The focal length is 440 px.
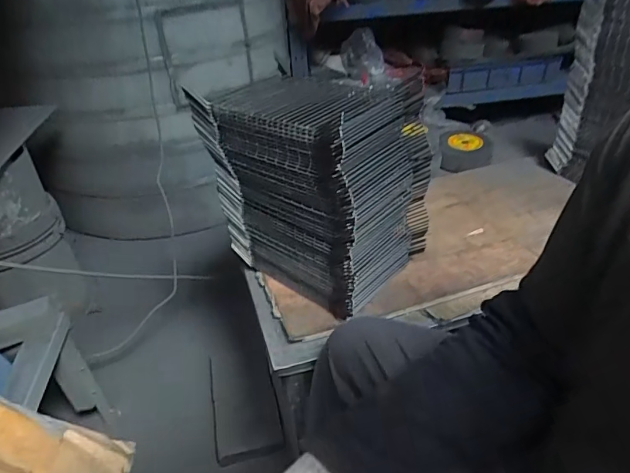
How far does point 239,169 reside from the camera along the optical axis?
2.290 ft

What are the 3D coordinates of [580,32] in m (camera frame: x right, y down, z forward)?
(0.590, -0.453, 0.973)

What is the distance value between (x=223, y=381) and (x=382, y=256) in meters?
0.668

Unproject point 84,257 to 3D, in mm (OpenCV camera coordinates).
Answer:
(-884, 80, 1675)

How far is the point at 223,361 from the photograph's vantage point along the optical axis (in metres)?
1.207

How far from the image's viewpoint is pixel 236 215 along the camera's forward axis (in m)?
0.764

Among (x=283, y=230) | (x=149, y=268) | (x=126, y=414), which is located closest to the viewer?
(x=283, y=230)

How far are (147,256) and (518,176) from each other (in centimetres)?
135.9

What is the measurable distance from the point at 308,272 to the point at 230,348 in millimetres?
616

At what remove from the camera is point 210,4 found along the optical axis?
143.6 cm

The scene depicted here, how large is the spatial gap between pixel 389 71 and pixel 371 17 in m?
0.401

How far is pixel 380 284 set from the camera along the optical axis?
75.6cm

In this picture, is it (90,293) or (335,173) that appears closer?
(335,173)

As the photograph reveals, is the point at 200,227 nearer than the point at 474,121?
Yes

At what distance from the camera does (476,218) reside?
0.960m

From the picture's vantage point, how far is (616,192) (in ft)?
1.012

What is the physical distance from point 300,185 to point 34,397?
2.206ft

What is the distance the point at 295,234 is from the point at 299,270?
6.9 cm

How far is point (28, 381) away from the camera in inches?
32.78

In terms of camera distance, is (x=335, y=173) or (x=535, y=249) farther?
(x=535, y=249)

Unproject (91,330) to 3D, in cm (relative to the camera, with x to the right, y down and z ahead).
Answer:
(-71.2, 29.9, 139.2)

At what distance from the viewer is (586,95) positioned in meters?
1.007

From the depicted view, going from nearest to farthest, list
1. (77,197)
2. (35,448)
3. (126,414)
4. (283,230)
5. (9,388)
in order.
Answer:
(35,448)
(283,230)
(9,388)
(126,414)
(77,197)
